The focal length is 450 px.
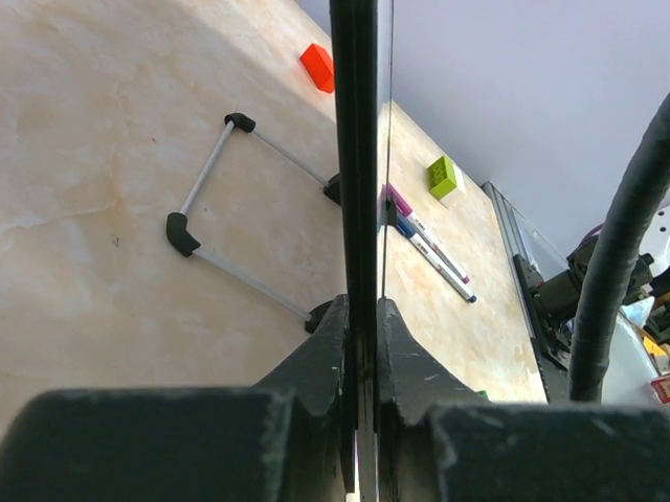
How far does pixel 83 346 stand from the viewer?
0.626 ft

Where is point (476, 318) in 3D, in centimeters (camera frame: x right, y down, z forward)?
(15.1, 7.2, 47.3)

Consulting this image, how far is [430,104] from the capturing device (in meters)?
0.79

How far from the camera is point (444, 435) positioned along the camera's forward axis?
1.35 inches

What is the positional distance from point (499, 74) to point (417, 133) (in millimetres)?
187

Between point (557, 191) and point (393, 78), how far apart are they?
39.6 cm

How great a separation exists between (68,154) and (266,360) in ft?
0.49

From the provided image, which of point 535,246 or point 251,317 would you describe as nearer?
point 251,317

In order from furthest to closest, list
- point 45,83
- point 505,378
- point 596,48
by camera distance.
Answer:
1. point 596,48
2. point 505,378
3. point 45,83

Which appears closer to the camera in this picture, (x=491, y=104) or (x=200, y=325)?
(x=200, y=325)

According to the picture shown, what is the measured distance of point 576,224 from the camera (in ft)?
2.97

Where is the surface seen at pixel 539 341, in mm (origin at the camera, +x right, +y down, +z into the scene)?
(262, 116, 561)

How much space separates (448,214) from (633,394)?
1.624 feet

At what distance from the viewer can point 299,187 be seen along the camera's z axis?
0.38 metres

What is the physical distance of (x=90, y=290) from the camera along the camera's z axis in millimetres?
207

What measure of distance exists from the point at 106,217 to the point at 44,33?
132mm

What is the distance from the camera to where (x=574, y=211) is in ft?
2.91

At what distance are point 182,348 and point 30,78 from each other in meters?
0.17

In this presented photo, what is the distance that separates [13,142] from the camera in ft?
0.73

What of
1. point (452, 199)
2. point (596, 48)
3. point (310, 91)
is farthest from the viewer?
point (596, 48)

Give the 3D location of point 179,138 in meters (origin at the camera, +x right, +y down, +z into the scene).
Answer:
(-0.103, -0.075, 0.307)

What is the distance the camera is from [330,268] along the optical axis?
0.34 meters

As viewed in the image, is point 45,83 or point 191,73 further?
point 191,73
